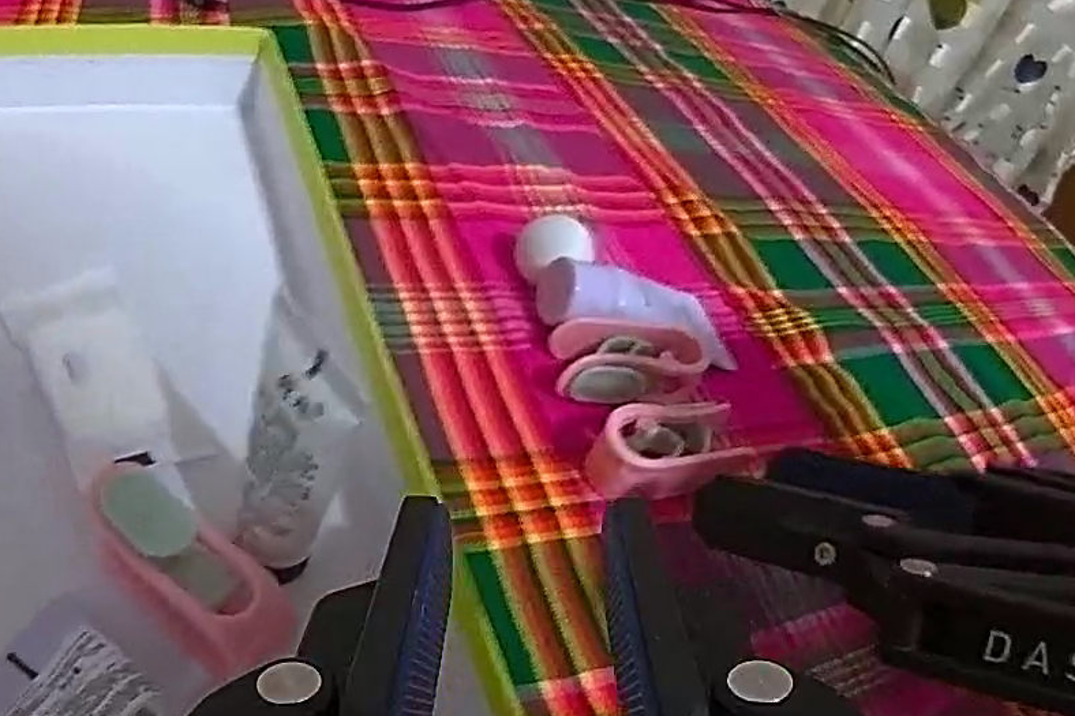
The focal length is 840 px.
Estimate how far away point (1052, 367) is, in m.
0.362
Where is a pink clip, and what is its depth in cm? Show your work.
Position in the image: (658, 452)
Edge pixels: (671, 404), (671, 495)
Size in pixels = 495 - 404 = 91 px
Actual size ≈ 2.6 cm
Depth = focal length · actual size / size in pixels = 840 · 2.6 / 91 = 24.0 cm
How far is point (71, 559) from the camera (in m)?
0.157
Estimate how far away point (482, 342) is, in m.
0.256
